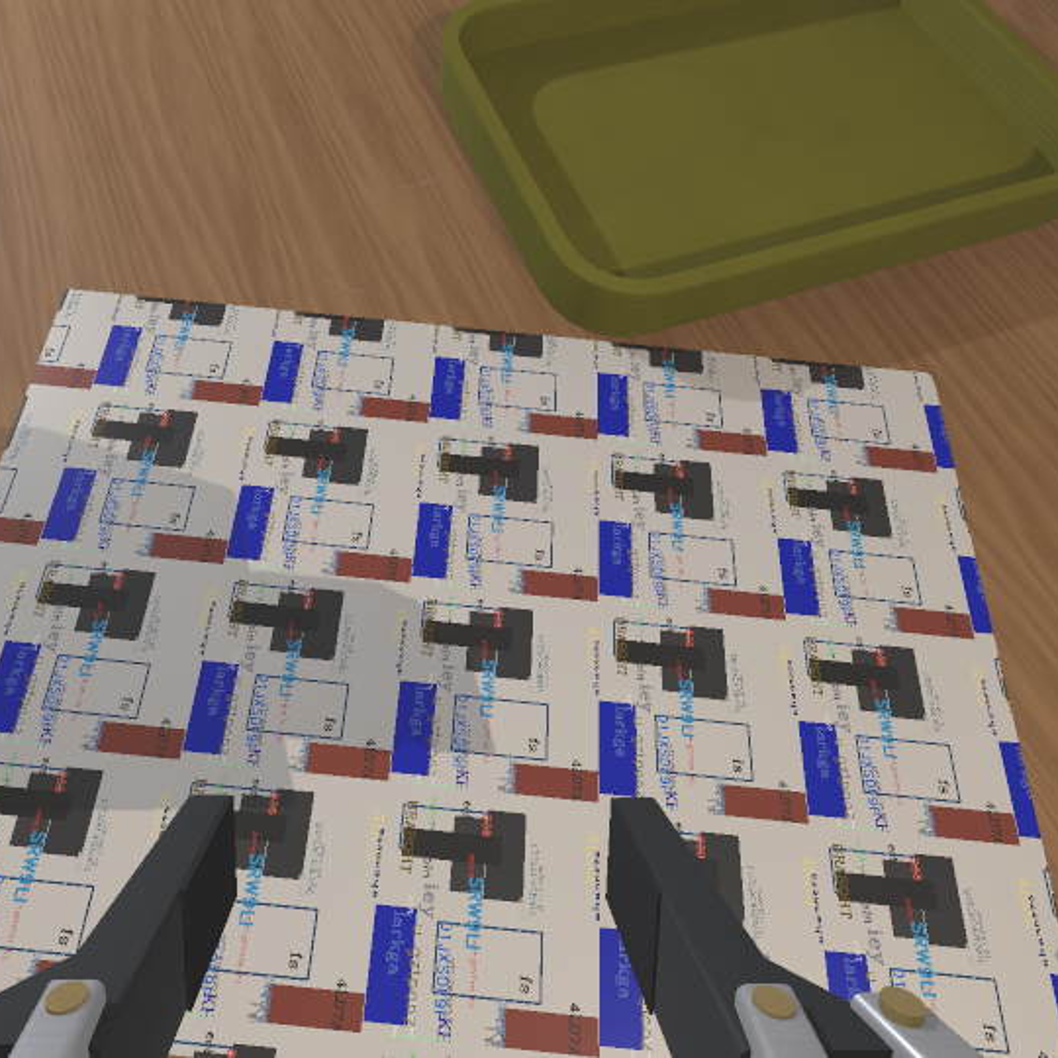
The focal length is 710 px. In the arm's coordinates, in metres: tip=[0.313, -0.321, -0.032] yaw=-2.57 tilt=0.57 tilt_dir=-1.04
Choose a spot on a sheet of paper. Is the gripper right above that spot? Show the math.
Sheet of paper: pixel (457, 688)
Where the gripper would land: (416, 845)
Error right in the picture ≈ 0.011 m
Error up in the picture ≈ 0.039 m
Picture right, in the arm's axes = (cos(yaw), sin(yaw)) = (cos(-2.57), sin(-2.57)) = (-0.841, -0.541)
Picture up, in the arm's axes = (-sin(yaw), cos(yaw)) = (0.541, -0.841)
Move = error right × picture right + error up × picture up = 0.011 × (-0.841, -0.541) + 0.039 × (0.541, -0.841) = (0.012, -0.039) m
Goal = tip + move = (0.313, -0.321) + (0.012, -0.039) = (0.325, -0.360) m
Length of the move = √(0.012² + (-0.039)²) = 0.041 m
Lined up (within 0.02 m)? 0.041 ≥ 0.02, so no
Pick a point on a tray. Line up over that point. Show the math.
Tray: pixel (755, 144)
Where the gripper would land: (416, 845)
Error right in the picture ≈ 0.129 m
Error up in the picture ≈ 0.255 m
Picture right, in the arm's axes = (cos(yaw), sin(yaw)) = (cos(-2.57), sin(-2.57)) = (-0.841, -0.541)
Picture up, in the arm's axes = (-sin(yaw), cos(yaw)) = (0.541, -0.841)
Move = error right × picture right + error up × picture up = 0.129 × (-0.841, -0.541) + 0.255 × (0.541, -0.841) = (0.029, -0.284) m
Goal = tip + move = (0.313, -0.321) + (0.029, -0.284) = (0.342, -0.605) m
Length of the move = √(0.029² + (-0.284)²) = 0.285 m
Lined up before moving (within 0.02 m)? 0.285 ≥ 0.02, so no
